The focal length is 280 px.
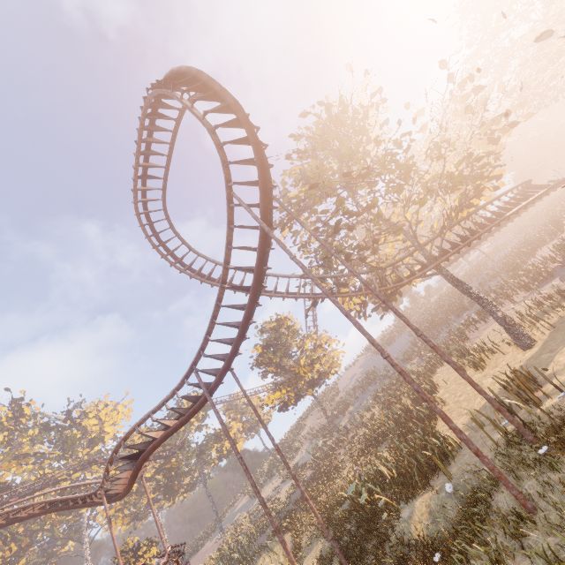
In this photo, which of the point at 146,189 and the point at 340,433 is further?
the point at 340,433

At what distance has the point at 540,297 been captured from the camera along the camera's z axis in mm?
17969

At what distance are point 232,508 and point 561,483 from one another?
59989 millimetres

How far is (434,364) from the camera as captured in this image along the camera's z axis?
24.9 metres

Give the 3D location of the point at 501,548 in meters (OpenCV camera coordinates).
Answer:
(3.82, 4.63, 4.91)

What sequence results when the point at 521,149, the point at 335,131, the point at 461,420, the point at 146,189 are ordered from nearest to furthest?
the point at 461,420
the point at 335,131
the point at 146,189
the point at 521,149

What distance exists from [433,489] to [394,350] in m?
40.8

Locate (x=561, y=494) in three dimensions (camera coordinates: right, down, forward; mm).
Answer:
(5145, 3922, 5219)

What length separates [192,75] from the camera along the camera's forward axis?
39.9 ft

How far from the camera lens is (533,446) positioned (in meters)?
6.74

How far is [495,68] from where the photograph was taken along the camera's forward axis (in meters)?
37.6

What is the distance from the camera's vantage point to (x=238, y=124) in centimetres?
1123

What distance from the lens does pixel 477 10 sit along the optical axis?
3294 centimetres

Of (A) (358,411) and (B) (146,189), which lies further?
(A) (358,411)

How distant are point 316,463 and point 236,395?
109 ft

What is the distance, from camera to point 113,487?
51.1 feet

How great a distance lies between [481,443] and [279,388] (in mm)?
23423

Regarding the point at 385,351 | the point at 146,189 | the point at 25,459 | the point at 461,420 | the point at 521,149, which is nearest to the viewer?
the point at 385,351

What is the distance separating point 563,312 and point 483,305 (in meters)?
3.61

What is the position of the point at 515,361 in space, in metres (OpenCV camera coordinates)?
(12.47, 4.23, 15.14)

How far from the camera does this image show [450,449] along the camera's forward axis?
12.3 m

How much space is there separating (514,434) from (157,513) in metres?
62.6
